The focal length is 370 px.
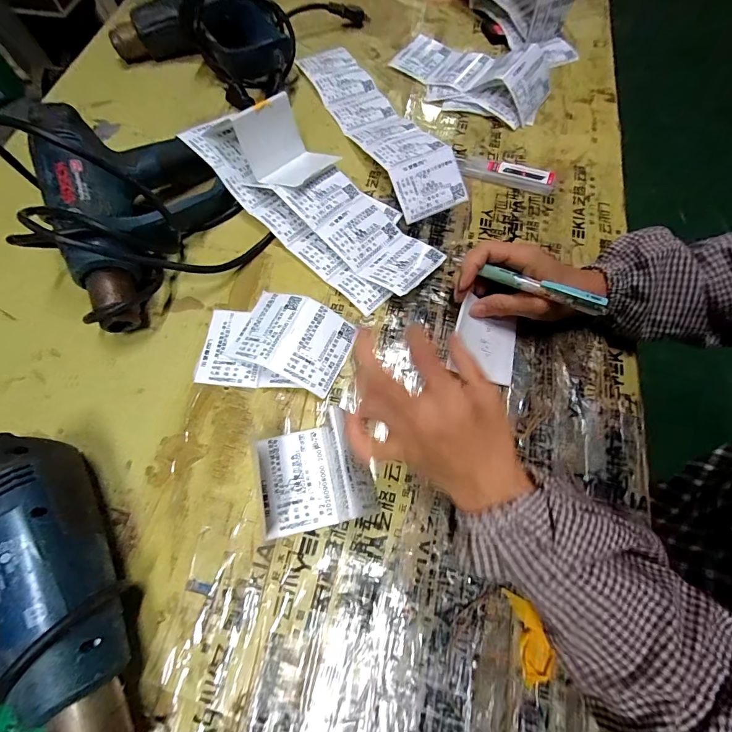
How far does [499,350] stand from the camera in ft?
1.175

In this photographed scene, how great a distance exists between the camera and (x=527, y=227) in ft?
1.378

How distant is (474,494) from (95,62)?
0.787 m

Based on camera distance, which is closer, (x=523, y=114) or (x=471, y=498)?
(x=471, y=498)

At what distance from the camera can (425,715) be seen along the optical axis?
0.842ft

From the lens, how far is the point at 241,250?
1.381 ft

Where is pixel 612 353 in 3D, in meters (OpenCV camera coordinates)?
(0.241, -0.012, 0.358)

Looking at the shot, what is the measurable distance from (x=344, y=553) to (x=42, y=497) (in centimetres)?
22.0

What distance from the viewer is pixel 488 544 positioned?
232 mm

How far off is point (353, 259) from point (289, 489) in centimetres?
24.0

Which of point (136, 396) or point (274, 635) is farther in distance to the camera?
point (136, 396)

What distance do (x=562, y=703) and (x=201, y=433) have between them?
1.137 feet

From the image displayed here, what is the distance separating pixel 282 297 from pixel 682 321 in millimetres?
369

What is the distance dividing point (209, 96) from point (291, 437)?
55.2 centimetres

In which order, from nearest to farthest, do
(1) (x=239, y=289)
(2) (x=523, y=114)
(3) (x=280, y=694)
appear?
1. (3) (x=280, y=694)
2. (1) (x=239, y=289)
3. (2) (x=523, y=114)

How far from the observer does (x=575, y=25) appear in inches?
22.01

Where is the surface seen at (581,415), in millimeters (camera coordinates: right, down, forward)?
(198, 45, 337)

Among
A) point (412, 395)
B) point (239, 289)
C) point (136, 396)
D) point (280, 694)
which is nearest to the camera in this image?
point (412, 395)

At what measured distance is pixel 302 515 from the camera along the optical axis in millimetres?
303

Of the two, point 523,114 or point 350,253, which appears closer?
point 350,253

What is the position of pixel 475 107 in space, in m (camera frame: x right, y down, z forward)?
(0.147, -0.347, 0.492)

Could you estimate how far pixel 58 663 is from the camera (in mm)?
217

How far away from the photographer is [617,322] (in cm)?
34.2
